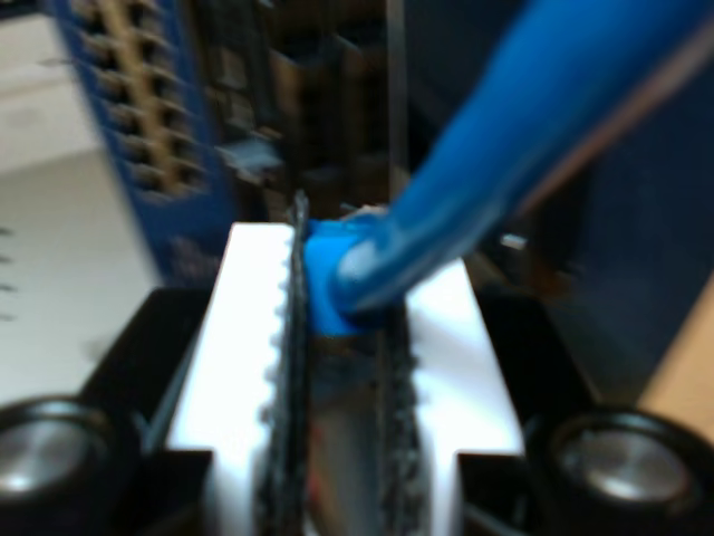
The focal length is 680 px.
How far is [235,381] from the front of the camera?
7.6cm

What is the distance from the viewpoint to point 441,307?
90 millimetres

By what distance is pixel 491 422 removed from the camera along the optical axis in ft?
0.235
